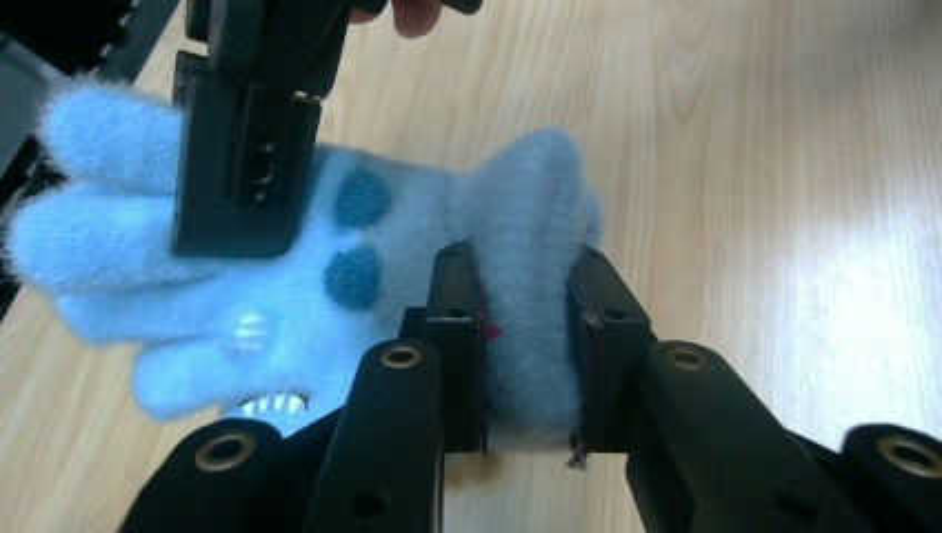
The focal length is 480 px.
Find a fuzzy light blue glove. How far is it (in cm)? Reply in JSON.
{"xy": [367, 254], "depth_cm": 10.1}
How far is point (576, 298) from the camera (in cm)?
8.0
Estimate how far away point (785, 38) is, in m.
0.23
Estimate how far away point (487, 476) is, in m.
0.20
